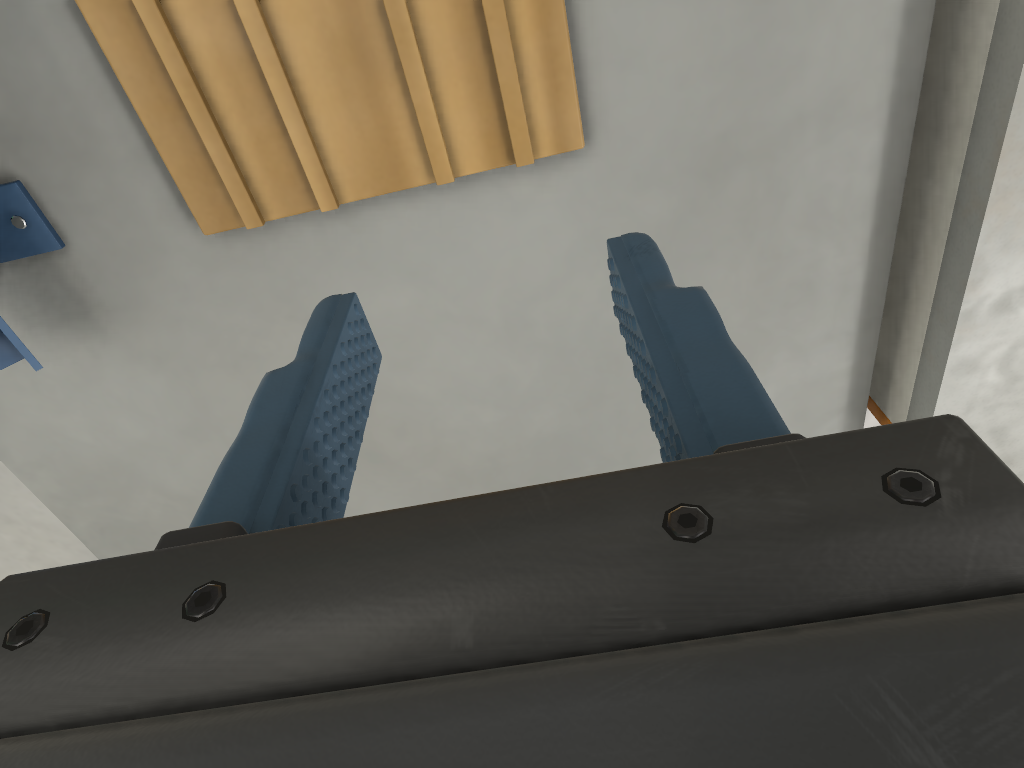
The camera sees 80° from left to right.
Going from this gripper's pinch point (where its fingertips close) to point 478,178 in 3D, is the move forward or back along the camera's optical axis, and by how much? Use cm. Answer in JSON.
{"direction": "forward", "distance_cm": 19.4}

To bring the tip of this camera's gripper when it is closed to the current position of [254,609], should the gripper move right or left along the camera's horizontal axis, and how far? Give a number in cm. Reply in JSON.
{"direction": "left", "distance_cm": 2.0}

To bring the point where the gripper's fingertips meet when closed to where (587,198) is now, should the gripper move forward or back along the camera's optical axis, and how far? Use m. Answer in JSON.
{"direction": "forward", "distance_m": 0.203}

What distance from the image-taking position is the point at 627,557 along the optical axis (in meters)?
0.058

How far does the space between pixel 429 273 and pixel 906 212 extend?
309 millimetres

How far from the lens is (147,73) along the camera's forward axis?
299 millimetres

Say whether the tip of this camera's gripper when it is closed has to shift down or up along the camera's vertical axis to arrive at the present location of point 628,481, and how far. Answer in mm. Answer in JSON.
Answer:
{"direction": "down", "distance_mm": 31}

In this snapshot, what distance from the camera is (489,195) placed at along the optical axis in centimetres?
35.1

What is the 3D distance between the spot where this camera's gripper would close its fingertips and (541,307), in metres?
0.247

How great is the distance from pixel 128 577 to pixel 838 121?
1.250ft

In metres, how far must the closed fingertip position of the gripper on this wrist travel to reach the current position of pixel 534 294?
0.242

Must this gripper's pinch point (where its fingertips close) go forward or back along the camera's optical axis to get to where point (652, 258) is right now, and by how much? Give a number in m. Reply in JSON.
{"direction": "back", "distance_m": 0.022}

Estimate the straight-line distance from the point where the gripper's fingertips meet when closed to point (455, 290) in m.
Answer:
0.240

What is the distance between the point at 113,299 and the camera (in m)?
0.382

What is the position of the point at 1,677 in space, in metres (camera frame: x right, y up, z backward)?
(-0.052, -0.030, -0.062)

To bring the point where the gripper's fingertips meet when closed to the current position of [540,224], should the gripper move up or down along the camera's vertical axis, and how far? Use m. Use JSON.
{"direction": "up", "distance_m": 0.074}

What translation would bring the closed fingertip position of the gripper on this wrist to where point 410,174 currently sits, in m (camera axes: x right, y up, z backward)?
(-0.049, 0.093, -0.181)

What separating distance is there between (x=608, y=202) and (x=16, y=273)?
0.356 metres

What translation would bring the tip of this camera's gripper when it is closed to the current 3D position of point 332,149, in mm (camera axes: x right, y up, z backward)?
(-89, 103, -172)

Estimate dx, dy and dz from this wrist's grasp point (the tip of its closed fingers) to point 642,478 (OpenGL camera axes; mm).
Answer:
(20, -31, 86)
